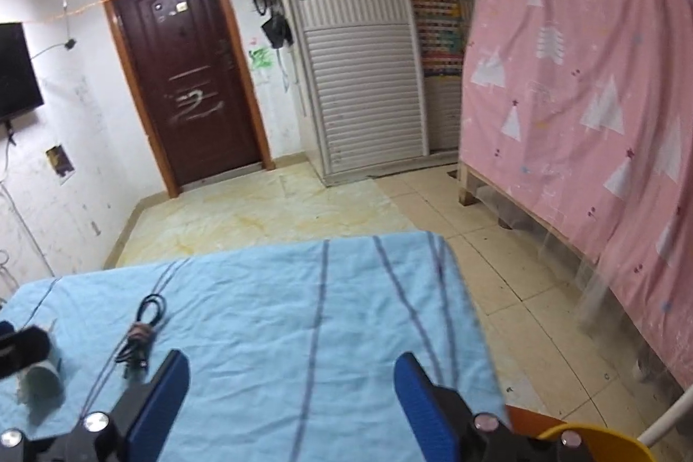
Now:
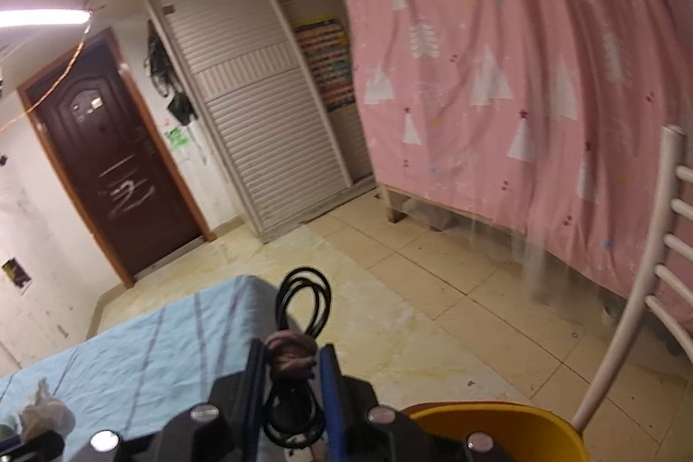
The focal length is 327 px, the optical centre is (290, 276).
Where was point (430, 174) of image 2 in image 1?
[519, 172]
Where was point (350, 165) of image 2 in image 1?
[431, 134]
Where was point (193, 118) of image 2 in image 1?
[286, 43]
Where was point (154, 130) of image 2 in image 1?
[238, 46]
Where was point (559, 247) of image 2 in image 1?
[622, 290]
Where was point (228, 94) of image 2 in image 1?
[329, 29]
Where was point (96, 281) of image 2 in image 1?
[140, 184]
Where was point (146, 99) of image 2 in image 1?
[237, 14]
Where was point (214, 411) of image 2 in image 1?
on the gripper
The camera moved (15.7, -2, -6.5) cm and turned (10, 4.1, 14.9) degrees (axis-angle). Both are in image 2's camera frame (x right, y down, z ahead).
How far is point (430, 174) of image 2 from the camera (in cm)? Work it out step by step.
In image 1: (519, 172)
Lens distortion: too large to triangulate
Depth ≈ 129.4 cm
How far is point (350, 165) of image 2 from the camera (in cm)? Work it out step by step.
In image 1: (431, 134)
Lens distortion: too large to triangulate
Depth ≈ 224.5 cm
